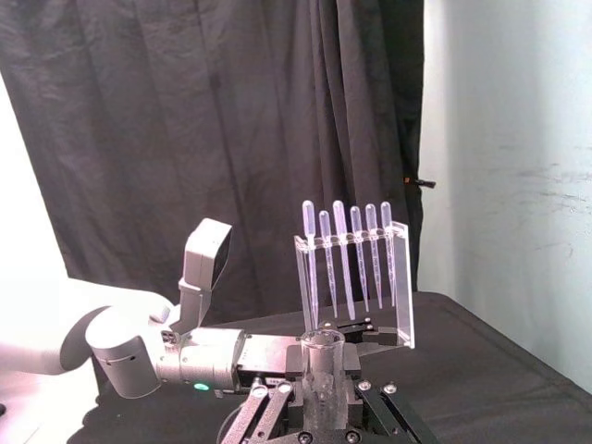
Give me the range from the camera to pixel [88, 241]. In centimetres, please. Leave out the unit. 122.9
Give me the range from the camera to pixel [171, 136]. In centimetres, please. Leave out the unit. 115.9
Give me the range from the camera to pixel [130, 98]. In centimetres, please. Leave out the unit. 113.6
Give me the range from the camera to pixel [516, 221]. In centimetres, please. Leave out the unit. 88.7
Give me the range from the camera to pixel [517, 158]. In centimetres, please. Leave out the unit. 85.1
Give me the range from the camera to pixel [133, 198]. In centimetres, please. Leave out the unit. 119.9
